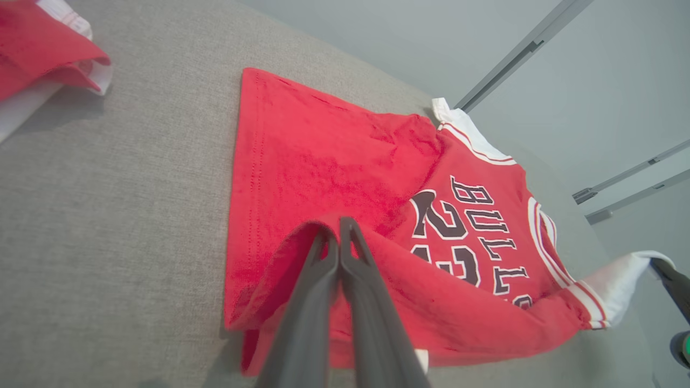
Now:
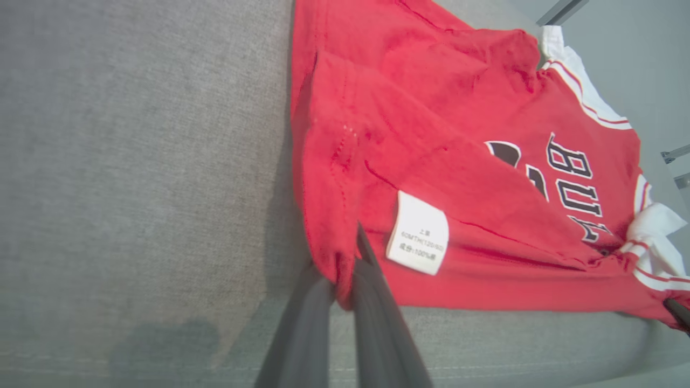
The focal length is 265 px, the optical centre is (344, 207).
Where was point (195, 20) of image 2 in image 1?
[139, 242]
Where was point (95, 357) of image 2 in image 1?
out of view
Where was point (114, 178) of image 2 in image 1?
out of view
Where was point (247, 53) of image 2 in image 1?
[193, 265]
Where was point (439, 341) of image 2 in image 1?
out of view
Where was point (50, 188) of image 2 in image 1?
out of view
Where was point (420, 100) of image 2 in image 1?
hidden
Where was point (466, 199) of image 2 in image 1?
hidden
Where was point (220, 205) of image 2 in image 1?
out of view
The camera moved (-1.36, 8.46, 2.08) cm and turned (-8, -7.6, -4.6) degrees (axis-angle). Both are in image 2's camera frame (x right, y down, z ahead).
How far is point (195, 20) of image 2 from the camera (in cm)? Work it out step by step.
Match in image 1: (139, 242)
Lens distortion: too large to triangulate
Depth by eye ≈ 12.8 cm
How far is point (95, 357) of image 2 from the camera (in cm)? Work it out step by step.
Match in image 1: out of view, so can't triangulate
Depth by eye ≈ 9.3 cm
